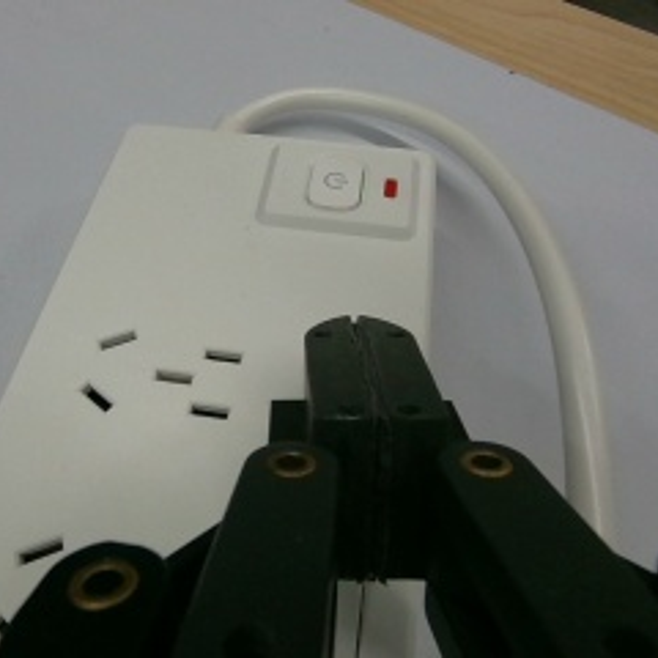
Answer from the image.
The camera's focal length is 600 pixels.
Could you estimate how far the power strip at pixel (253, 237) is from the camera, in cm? Around 14.3 centimeters.
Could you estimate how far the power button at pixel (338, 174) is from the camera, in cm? Around 15.0 centimeters.
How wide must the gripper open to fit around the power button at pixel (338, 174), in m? My estimate is 0.012 meters.
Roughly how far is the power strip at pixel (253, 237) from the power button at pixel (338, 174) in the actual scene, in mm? 28 millimeters
